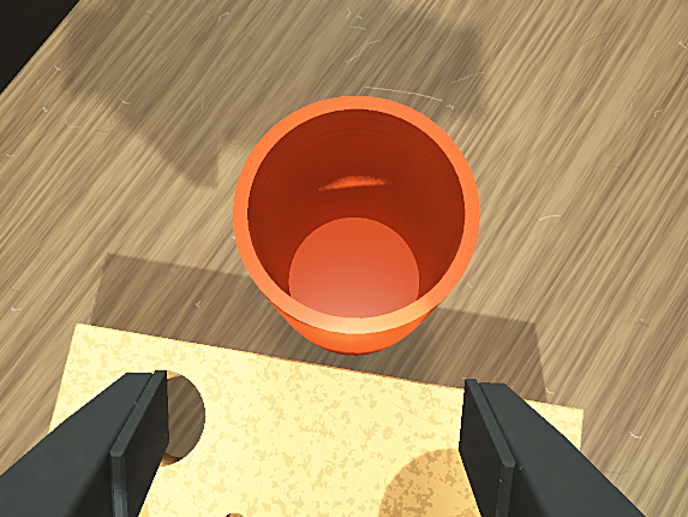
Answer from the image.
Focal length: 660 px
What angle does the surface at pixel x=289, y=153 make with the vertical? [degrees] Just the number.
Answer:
0
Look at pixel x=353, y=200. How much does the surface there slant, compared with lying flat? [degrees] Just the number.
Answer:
88
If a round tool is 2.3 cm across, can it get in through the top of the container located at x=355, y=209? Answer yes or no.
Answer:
yes
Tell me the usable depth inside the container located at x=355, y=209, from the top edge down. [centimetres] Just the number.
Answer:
8.1
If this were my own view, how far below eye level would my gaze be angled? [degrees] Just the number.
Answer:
78
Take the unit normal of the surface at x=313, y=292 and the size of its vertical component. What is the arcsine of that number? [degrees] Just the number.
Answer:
90
